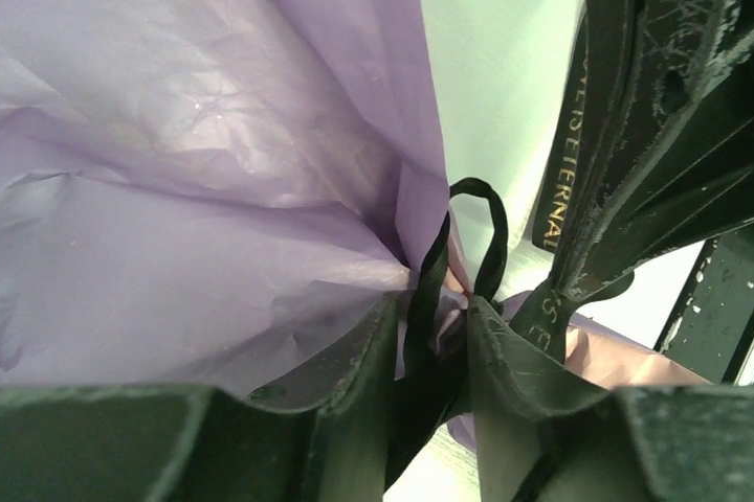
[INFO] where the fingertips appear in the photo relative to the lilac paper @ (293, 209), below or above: below
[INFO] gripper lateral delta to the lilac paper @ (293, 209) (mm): left 49
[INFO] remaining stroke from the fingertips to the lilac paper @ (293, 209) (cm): 3.3
